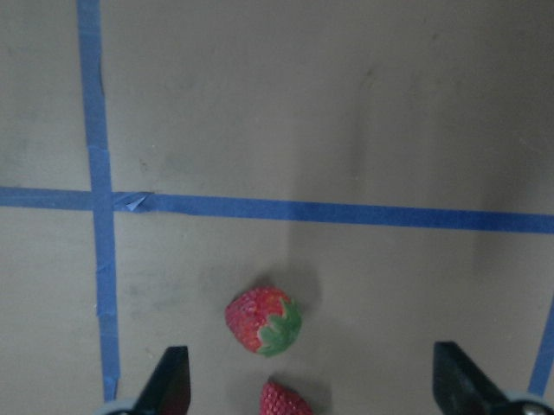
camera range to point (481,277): 20.5 cm
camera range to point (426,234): 19.9 cm
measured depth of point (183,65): 17.7 cm
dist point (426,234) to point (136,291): 15.0 cm
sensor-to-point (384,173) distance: 19.0 cm
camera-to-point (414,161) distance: 18.9 cm
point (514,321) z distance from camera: 21.2 cm
